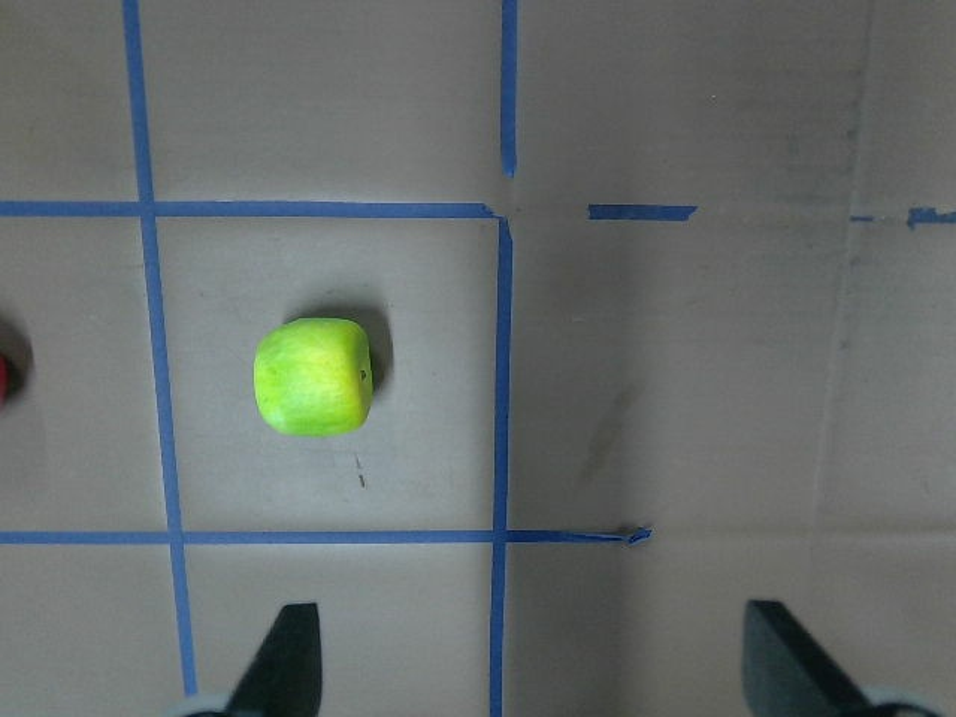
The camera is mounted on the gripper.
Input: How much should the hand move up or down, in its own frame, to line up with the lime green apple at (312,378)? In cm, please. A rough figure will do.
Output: 2 cm up
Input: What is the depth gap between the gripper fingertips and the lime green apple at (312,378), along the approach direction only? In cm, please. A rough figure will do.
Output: 26 cm
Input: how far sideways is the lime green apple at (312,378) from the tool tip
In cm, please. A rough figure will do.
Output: 11 cm left
